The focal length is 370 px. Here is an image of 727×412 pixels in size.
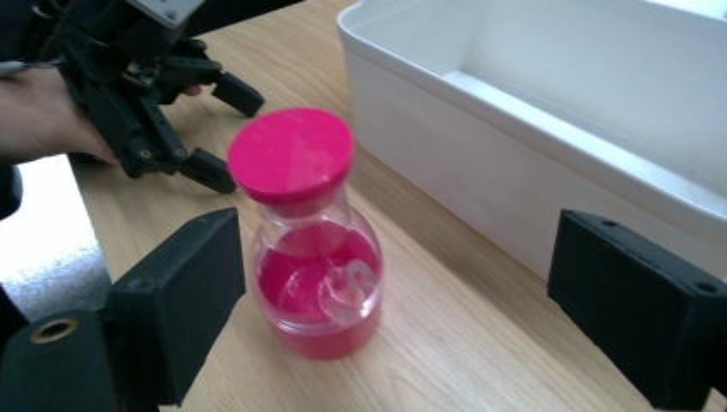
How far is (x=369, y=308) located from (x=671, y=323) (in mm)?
121

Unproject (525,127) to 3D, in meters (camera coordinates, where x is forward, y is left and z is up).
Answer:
(0.166, -0.072, 0.035)

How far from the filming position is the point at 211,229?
0.271 feet

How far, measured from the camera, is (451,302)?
212mm

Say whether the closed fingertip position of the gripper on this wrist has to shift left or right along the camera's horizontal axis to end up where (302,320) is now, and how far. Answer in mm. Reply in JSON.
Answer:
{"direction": "left", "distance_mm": 34}

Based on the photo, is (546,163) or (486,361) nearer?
(546,163)

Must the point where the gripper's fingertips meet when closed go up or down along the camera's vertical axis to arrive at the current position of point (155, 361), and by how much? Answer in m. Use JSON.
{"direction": "down", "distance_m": 0.020}

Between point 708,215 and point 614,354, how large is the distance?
89 millimetres

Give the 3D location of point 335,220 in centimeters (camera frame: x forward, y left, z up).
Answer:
(13.7, 1.0, -0.6)

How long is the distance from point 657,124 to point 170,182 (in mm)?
368

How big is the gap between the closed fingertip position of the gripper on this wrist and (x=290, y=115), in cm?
5.8

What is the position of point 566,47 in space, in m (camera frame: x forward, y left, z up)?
(0.296, -0.163, 0.127)

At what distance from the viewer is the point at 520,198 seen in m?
0.194

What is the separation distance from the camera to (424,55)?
0.330 m

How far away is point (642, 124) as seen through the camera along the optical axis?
11.11 inches

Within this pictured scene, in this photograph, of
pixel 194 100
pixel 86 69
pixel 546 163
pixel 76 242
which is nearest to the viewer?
pixel 546 163

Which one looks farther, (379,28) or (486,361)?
(379,28)

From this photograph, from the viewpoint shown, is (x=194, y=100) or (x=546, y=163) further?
(x=194, y=100)

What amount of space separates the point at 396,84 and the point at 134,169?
0.162 meters

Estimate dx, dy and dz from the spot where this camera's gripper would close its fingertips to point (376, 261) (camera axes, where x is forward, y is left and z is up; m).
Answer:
(0.057, 0.003, -0.019)

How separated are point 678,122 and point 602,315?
10.47 inches

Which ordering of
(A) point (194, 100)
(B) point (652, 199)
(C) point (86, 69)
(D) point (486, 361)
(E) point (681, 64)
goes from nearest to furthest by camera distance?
1. (B) point (652, 199)
2. (D) point (486, 361)
3. (C) point (86, 69)
4. (E) point (681, 64)
5. (A) point (194, 100)

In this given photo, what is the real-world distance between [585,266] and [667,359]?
0.023m

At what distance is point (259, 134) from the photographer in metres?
0.131

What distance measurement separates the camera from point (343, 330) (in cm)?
16.6

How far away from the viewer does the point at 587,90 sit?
30.0cm

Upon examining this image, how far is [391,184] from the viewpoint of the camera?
0.275 metres
